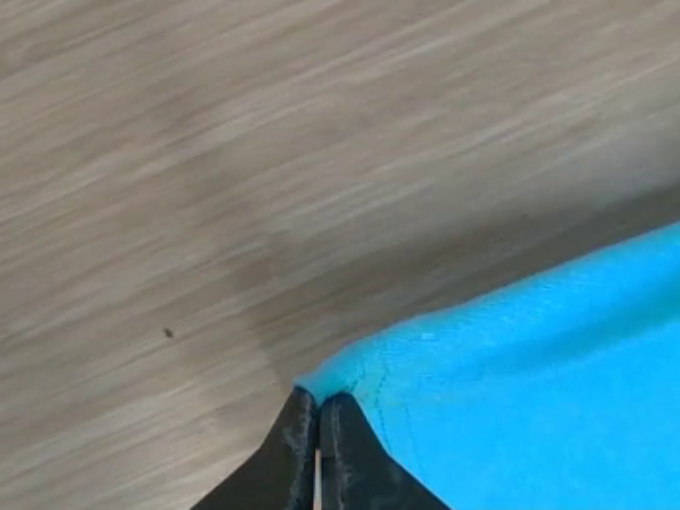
- distance from camera to the spot at pixel x=369, y=224? Answer in a sentence.
- I'd estimate 22.1 cm.
- i need the depth for the spot at pixel x=441, y=271
Tell me briefly.
- Somewhere near 22.3 cm.
- Guess how far the spot at pixel x=463, y=401 is from the lens. Tell me briefly.
- 21.5 cm.
